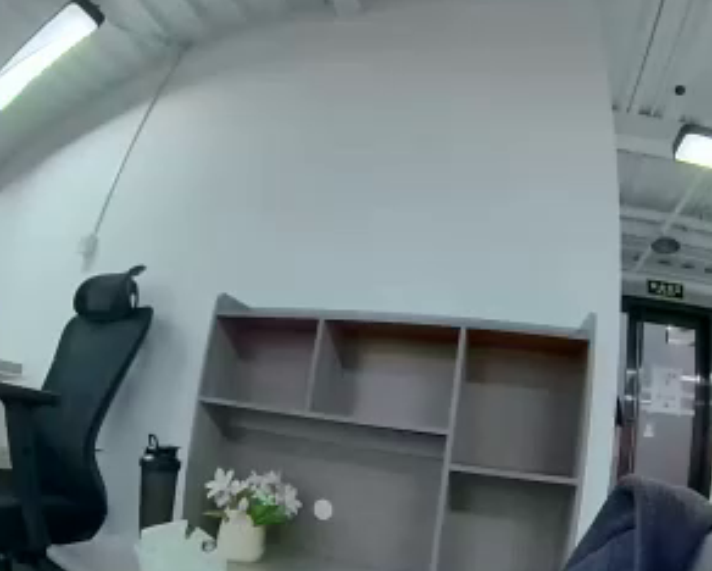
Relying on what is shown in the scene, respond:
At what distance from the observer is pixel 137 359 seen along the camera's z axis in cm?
121.2

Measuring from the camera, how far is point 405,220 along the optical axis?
1013mm

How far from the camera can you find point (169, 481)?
2.353 ft

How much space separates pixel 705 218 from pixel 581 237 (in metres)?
2.352

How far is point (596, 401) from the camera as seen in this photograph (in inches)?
25.07

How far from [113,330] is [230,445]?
0.534 meters

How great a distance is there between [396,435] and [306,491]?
0.885 feet

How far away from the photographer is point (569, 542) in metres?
0.486

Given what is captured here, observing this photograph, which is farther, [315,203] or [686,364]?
[686,364]

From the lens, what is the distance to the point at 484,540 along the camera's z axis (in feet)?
1.995

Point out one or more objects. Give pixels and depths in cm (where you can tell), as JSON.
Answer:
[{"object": "shelf", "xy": [405, 435]}, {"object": "cloth", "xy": [635, 538], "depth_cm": 10.6}]

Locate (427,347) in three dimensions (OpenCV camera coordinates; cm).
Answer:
(16.5, 14.1, 84.3)

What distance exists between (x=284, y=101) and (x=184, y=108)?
0.635 metres

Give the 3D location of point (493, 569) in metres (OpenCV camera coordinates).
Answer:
(0.272, 0.587, 0.572)

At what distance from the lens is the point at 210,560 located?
0.511 m

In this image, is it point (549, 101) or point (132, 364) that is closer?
point (549, 101)

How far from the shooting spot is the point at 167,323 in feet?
3.983

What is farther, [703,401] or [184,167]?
[703,401]
